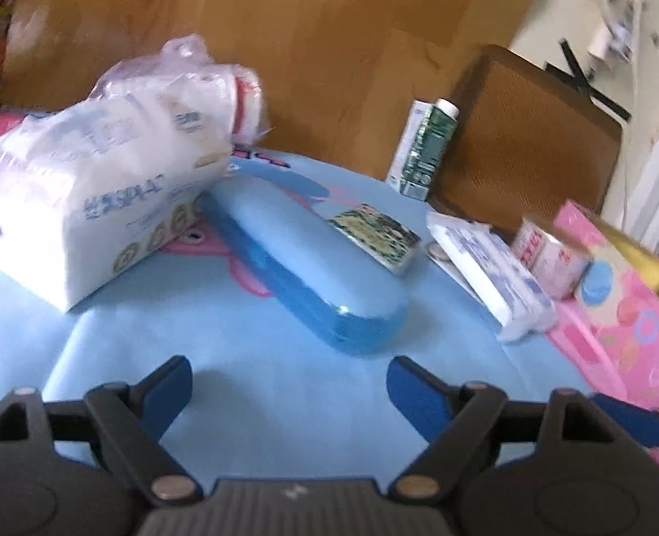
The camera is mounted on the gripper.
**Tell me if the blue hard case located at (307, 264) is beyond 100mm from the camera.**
Yes.

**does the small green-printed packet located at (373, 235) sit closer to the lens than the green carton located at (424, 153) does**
Yes.

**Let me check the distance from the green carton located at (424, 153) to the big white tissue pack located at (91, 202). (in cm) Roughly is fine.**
Approx. 42cm.

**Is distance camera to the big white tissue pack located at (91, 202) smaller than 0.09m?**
No.

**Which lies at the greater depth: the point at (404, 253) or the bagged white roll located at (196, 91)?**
The bagged white roll located at (196, 91).

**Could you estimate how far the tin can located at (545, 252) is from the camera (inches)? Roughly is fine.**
Approx. 14in.

